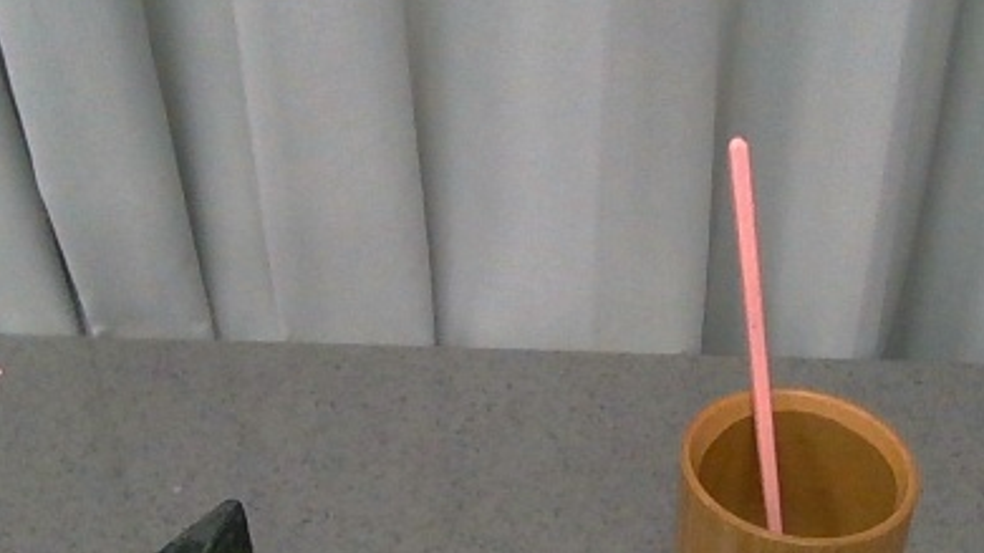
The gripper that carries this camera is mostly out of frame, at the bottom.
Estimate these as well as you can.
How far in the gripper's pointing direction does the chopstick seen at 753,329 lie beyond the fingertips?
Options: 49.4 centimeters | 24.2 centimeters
24.2 centimeters
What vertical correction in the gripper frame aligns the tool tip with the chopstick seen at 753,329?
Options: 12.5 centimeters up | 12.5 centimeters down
12.5 centimeters down
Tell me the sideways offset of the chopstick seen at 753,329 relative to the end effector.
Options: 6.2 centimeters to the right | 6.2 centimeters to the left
6.2 centimeters to the right
